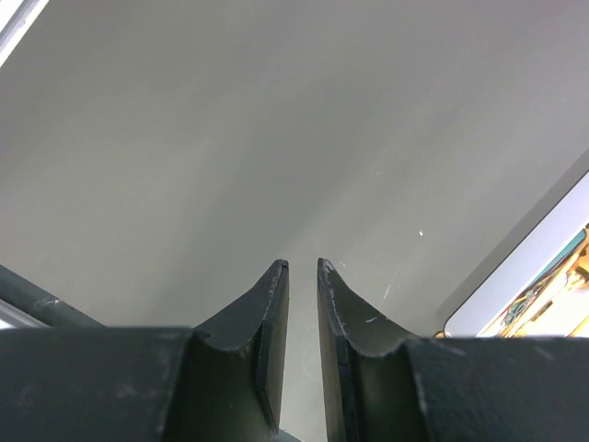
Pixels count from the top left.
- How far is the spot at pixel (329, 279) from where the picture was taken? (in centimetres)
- Roughly 11.7 cm from the viewpoint.
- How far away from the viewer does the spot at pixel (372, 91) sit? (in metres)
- That's 0.278 m.
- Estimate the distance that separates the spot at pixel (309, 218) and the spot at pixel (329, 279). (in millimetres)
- 180 mm or so.
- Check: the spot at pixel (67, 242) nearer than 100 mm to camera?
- no
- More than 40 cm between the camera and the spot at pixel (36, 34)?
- no
